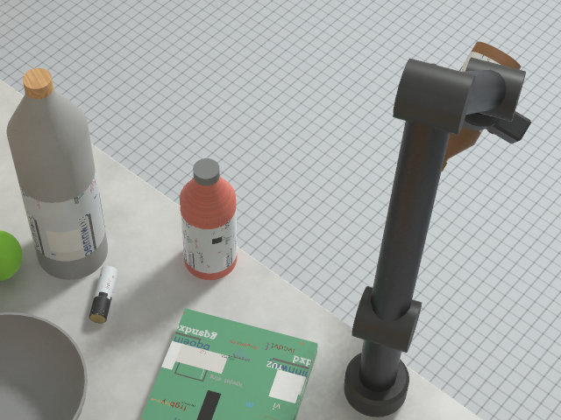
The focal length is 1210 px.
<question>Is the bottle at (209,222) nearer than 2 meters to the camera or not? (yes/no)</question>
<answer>Yes</answer>
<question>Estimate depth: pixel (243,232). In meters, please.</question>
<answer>2.60 meters</answer>
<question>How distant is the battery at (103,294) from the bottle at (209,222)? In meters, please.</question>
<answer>0.16 meters</answer>
